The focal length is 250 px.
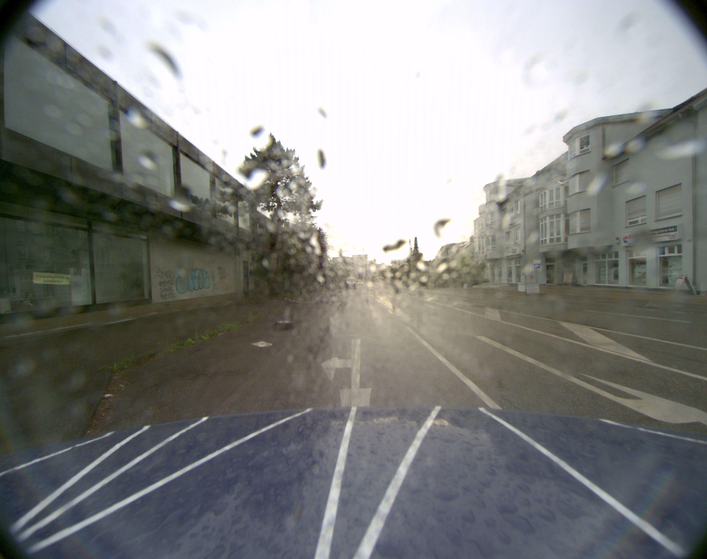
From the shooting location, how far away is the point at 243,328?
874 cm

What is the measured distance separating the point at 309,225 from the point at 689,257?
32.6 m

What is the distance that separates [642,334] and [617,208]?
16613 mm

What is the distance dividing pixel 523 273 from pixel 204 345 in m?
27.5

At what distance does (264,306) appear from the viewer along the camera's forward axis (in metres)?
15.0

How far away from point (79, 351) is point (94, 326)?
9.97 feet

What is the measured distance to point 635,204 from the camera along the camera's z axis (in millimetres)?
15962

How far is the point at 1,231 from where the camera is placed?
5.82 meters

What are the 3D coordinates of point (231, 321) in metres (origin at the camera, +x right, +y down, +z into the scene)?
(-4.74, 1.50, 9.57)

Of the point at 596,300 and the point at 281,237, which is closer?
the point at 596,300

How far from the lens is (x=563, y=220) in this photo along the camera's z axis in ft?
66.9

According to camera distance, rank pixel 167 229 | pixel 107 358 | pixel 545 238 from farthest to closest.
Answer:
pixel 545 238 → pixel 167 229 → pixel 107 358

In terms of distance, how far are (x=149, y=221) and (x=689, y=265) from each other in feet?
82.1

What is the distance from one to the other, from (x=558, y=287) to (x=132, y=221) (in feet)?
92.7

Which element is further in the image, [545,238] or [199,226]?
[545,238]

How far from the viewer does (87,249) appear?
7711 millimetres

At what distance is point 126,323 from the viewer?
337 inches

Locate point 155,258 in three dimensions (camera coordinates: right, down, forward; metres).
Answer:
(-8.27, -0.99, 10.29)

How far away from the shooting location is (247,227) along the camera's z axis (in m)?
17.5

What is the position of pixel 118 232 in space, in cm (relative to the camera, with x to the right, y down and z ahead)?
(-1000, -208, 1050)

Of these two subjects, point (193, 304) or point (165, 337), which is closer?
point (165, 337)

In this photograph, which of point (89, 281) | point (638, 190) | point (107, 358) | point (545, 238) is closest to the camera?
point (107, 358)

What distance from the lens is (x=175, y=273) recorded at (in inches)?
448
